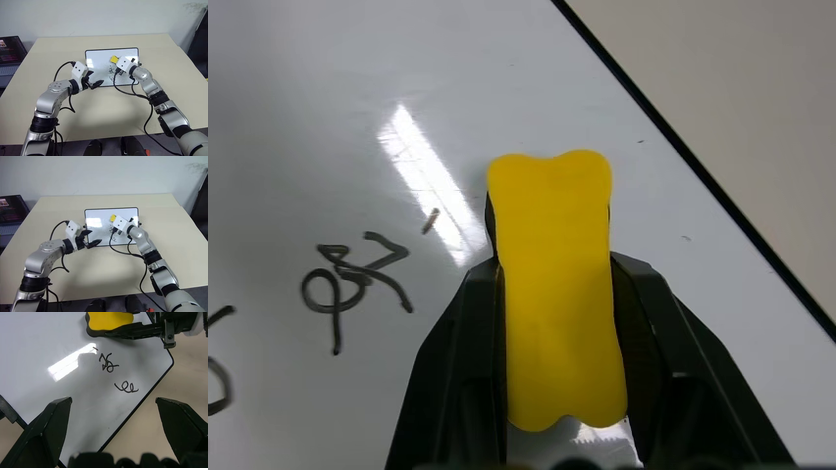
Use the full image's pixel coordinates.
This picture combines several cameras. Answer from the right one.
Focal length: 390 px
Any idea how wide the eraser at x=553, y=295 is?
2.4 cm

Please tell me the depth of the eraser at x=553, y=295 as seen from the camera.
1: 14.5 cm
2: 8.4 cm
2: 8.4 cm

How long is the eraser at x=553, y=295 physically?
1: 5.8 cm
2: 2.2 cm
3: 3.5 cm
4: 1.3 cm
1: 5.8 cm

